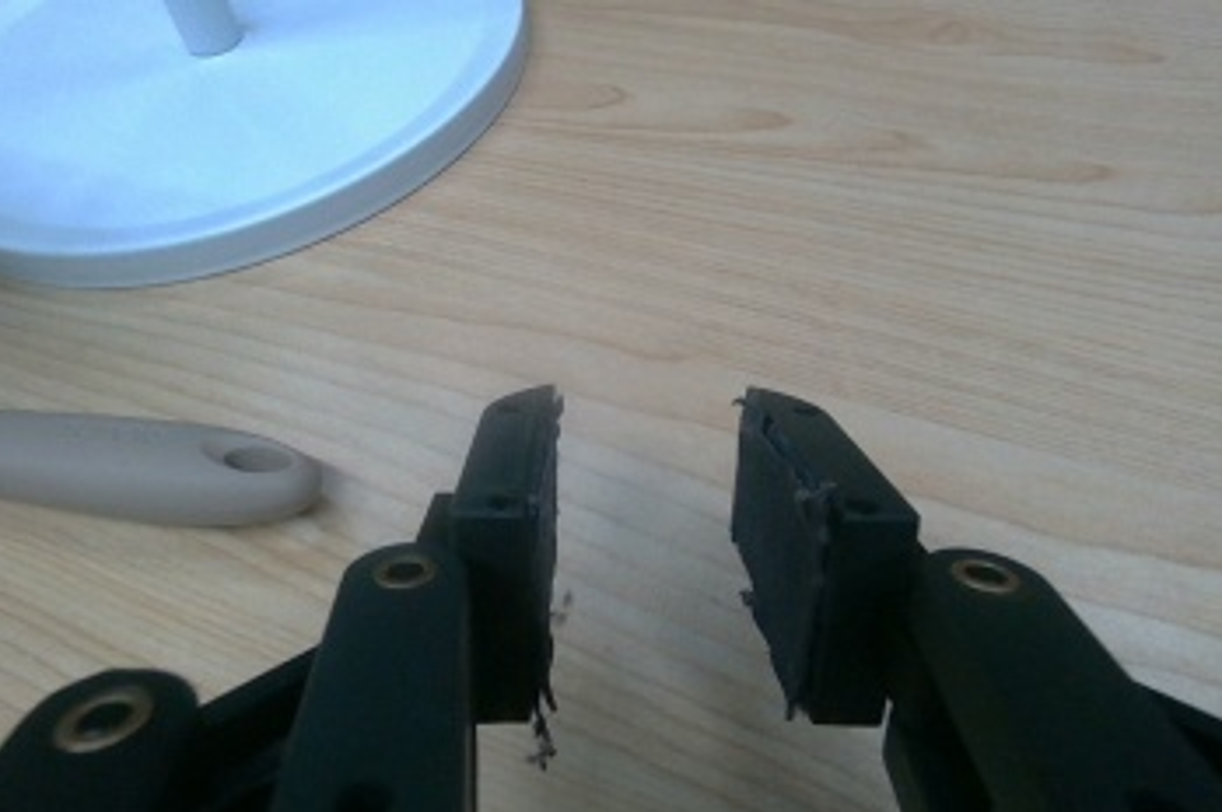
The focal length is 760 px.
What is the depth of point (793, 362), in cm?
17.3
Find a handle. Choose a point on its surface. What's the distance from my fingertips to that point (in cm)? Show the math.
Where the fingertips would meet: at (633, 463), depth ≈ 11.2 cm
Handle: at (155, 470), depth ≈ 14.8 cm
Forward = object depth − fingertip depth = 14.8 − 11.2 = 3.6 cm
Right of the fingertips ≈ -9.0 cm
Down from the fingertips ≈ 0.4 cm
Straight-line distance = √(forward² + right² + down²) = √(3.6² + (-9.0)² + 0.4²) = 9.7 cm
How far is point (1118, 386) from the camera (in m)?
0.16
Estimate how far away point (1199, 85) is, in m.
0.22
